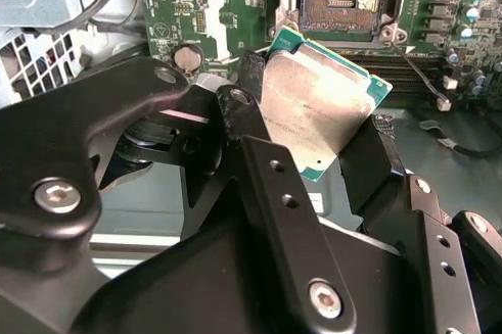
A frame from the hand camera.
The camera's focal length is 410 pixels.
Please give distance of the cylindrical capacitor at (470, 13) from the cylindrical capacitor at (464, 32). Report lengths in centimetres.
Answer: 1.4 cm.
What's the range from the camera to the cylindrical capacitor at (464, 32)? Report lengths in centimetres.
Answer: 29.1 cm.
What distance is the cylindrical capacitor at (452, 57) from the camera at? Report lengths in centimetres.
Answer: 30.5 cm.
